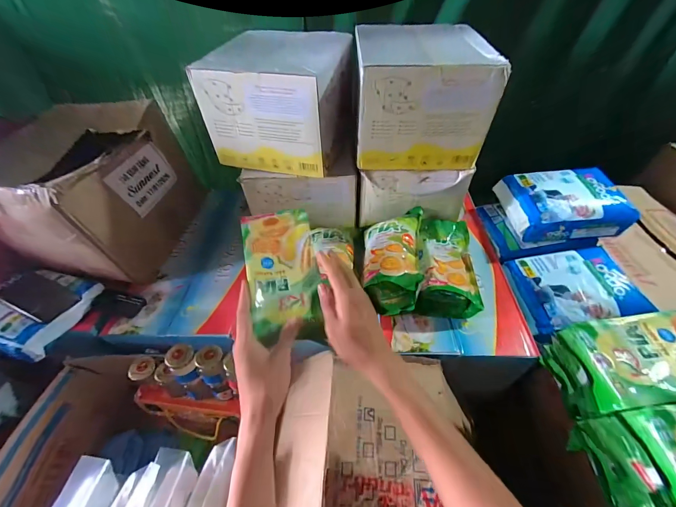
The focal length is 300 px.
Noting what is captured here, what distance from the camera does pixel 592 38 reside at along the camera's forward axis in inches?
32.15

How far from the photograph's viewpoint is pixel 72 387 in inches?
25.27

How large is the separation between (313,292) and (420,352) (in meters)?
0.248

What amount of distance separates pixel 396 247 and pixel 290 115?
0.314m

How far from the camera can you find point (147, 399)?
0.629m

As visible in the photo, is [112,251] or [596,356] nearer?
[596,356]

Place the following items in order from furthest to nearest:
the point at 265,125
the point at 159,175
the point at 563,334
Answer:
the point at 159,175, the point at 265,125, the point at 563,334

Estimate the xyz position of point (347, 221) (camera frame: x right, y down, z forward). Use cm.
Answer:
(2.5, -8.8, 80.9)

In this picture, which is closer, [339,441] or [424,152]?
[339,441]

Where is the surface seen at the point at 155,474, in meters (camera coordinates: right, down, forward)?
(-0.266, 0.323, 0.434)

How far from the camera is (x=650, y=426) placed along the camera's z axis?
0.334 m

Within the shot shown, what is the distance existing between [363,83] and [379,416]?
54.0 centimetres

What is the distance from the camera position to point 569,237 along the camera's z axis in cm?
64.6

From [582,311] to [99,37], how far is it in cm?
124.5

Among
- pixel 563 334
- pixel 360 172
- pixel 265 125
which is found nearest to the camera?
pixel 563 334

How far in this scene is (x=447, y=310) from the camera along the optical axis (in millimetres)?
575

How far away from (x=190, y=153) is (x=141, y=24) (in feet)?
1.124

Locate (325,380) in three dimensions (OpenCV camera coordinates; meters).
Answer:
(-0.021, 0.219, 0.510)

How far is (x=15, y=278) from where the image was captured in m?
0.666

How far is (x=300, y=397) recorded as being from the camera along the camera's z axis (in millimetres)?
537

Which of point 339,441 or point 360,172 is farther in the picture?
point 360,172

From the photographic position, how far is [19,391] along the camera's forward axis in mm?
694

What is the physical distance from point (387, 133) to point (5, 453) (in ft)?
2.913
